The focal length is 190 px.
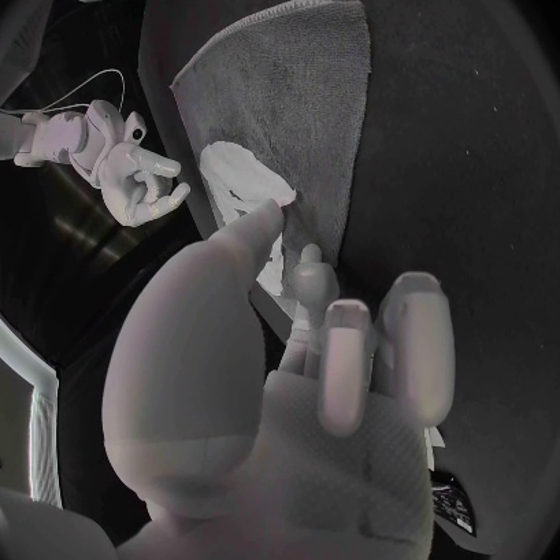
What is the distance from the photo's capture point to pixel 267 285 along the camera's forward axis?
0.303m

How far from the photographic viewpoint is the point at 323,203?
0.127 m

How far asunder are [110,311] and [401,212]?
143.6 cm

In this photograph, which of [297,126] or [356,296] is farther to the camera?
[356,296]

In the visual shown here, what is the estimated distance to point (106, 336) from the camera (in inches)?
33.55

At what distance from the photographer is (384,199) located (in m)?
0.088

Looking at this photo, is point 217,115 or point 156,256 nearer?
point 217,115

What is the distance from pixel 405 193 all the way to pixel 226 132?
0.598 ft

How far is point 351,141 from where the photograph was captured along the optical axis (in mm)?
87

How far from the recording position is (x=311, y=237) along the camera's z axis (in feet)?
0.517

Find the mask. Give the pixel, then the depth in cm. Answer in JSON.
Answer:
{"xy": [243, 185], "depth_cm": 20.5}

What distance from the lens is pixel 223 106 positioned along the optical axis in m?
0.152

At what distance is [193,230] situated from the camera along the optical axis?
1081 millimetres

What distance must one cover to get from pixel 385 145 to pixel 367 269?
0.072 metres

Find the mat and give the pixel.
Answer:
[292,82]

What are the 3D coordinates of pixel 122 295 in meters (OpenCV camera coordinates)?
(-1.023, 0.070, 0.927)

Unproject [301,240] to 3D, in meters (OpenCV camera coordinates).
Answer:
(0.020, -0.030, 0.171)

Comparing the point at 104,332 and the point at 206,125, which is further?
the point at 104,332

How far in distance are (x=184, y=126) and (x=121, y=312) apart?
1136mm
